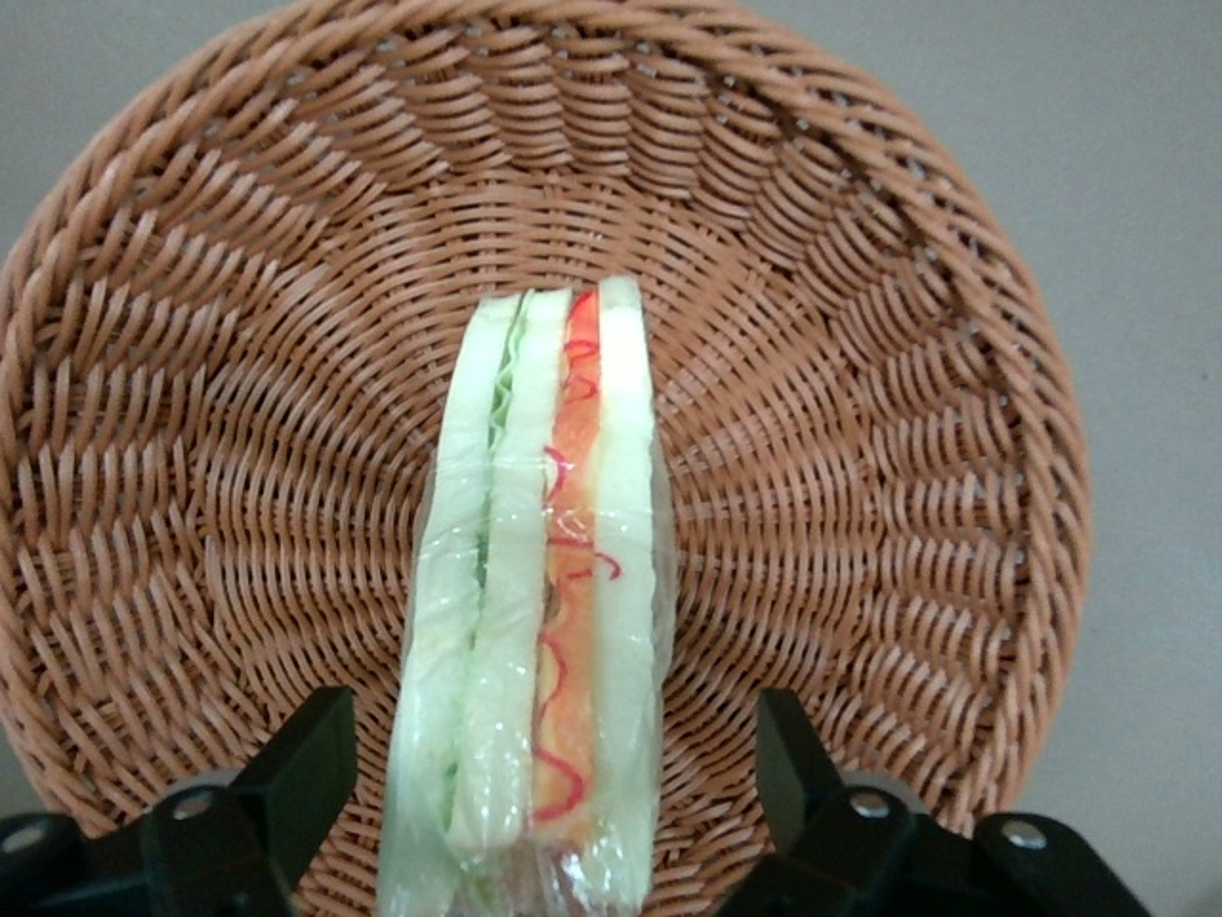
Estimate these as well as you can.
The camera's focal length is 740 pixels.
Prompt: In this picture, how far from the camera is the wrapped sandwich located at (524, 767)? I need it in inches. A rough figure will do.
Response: 5

